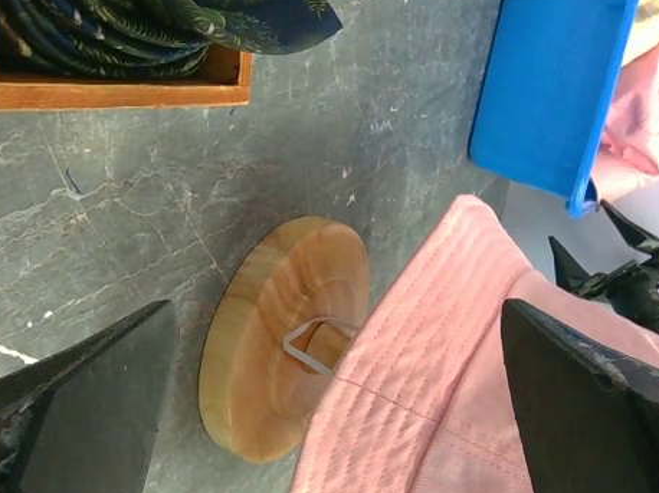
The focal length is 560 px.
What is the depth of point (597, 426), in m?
0.092
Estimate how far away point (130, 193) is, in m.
0.223
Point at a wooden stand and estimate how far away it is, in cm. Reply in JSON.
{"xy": [264, 351], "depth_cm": 29.7}
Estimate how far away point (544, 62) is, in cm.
54.0
